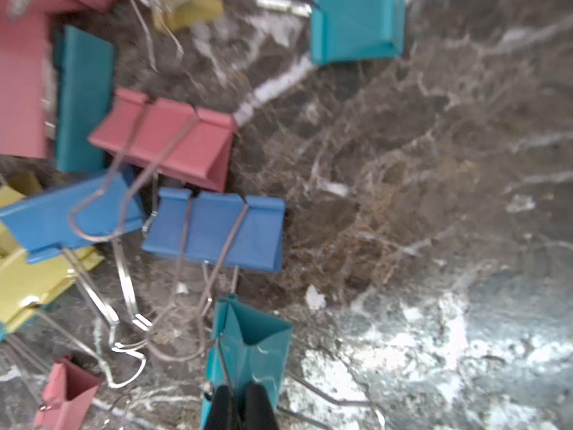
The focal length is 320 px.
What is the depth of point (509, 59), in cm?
9.2
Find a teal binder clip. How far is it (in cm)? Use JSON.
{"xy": [83, 55], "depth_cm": 12.4}
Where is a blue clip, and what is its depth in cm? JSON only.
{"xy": [256, 253], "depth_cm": 11.4}
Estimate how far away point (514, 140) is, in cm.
9.5
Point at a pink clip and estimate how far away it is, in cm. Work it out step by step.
Position in the image: (74, 385)
Edge pixels: (44, 405), (82, 422)
Size in pixels = √((82 - 44)² + (422 - 405)²) = 42 px
Real size ≈ 2.2 cm
Depth = focal length · real size / size in pixels = 320 · 2.2 / 42 = 16.8 cm
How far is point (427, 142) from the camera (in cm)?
10.3
